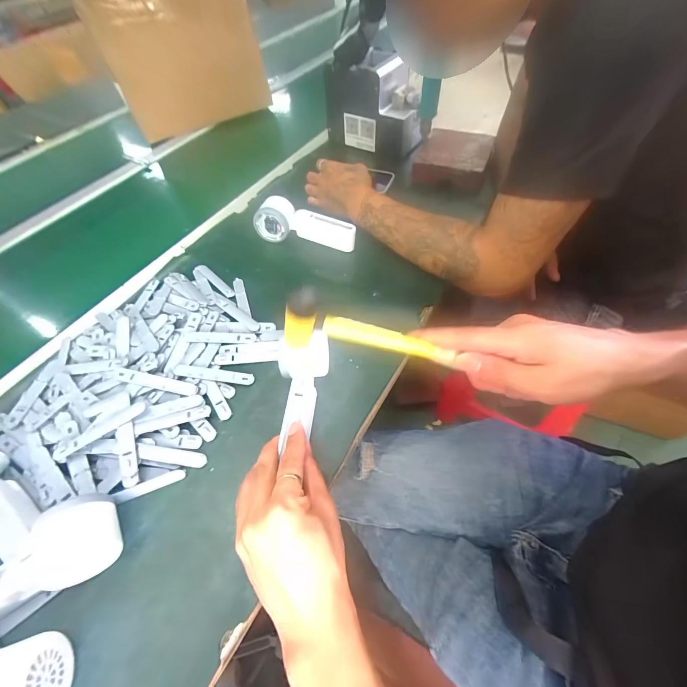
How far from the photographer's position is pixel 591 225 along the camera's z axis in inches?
18.71

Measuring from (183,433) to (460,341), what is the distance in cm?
30.9

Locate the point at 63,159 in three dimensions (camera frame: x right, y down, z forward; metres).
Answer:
(-0.759, -0.499, 0.886)

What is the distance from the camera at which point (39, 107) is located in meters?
0.978

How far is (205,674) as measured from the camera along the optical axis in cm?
25.6

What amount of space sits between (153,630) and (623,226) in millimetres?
719

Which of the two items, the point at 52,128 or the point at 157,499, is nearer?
the point at 157,499

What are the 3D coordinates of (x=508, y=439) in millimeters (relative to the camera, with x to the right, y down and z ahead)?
(222, 129, 438)

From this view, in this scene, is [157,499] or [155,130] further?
[155,130]

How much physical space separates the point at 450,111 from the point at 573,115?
440mm

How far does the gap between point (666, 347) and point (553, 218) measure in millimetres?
177

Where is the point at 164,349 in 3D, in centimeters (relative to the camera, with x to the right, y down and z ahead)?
(-22.9, 0.8, 41.9)

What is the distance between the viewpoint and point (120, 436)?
13.61 inches

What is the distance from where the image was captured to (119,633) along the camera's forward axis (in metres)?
0.272

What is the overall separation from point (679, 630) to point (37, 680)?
477 mm

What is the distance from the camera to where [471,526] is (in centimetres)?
40.2

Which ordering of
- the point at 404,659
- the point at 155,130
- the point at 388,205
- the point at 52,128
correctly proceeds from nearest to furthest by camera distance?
1. the point at 388,205
2. the point at 404,659
3. the point at 52,128
4. the point at 155,130

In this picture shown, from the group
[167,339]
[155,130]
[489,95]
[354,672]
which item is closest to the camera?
[354,672]

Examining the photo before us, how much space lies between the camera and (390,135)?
28.27 inches

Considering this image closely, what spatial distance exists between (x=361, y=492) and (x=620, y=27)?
55.4cm

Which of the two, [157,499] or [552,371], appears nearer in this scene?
[552,371]

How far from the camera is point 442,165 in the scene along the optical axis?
0.607 m

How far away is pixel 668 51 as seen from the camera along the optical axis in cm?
29.2
